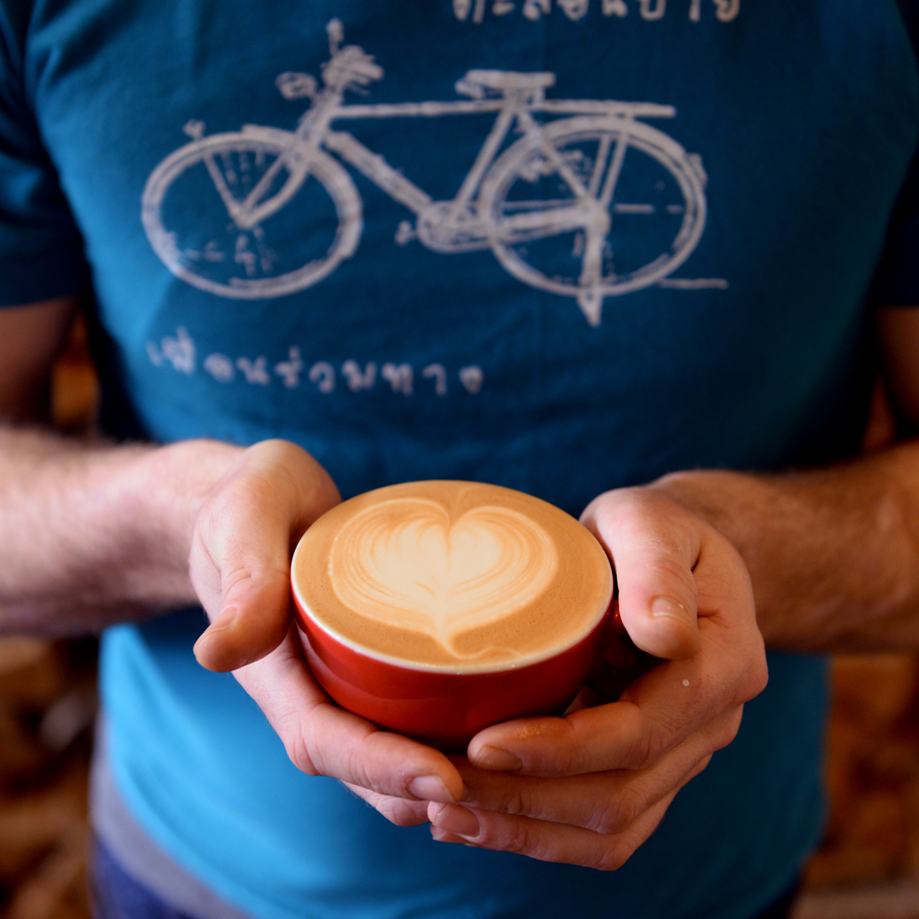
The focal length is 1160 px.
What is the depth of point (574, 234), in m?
0.522
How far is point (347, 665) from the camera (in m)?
0.398
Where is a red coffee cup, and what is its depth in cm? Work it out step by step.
Position in the image: (446, 689)
Edges: (316, 678), (586, 681)
Size in pixels = √((586 - 316)² + (681 - 678)²) = 270 px
True size ≈ 9.3 cm
Distance from the camera = focal length · true size / size in pixels = 1160 · 9.3 / 270 = 40.0 cm
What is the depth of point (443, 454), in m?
0.554
